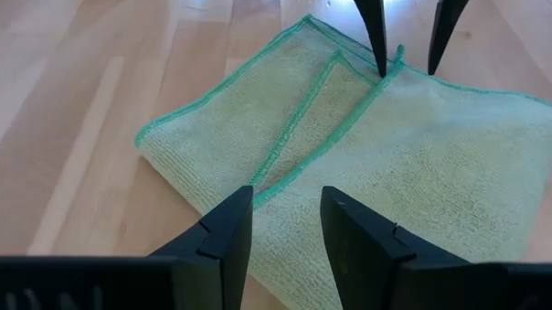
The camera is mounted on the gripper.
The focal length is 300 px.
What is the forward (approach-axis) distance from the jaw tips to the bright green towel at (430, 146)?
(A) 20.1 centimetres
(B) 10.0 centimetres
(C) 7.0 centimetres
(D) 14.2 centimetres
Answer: (B)
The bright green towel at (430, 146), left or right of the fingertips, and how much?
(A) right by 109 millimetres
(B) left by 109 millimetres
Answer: (A)
